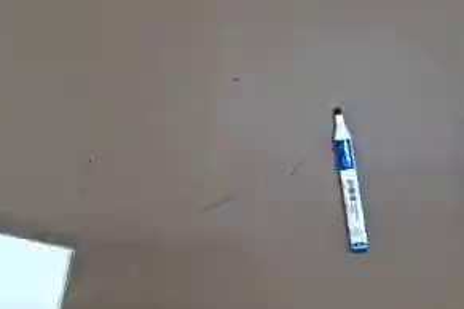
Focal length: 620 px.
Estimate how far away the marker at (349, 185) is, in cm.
58.1
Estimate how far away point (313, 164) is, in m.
0.584
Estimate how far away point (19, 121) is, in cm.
57.2
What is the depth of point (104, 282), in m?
0.589
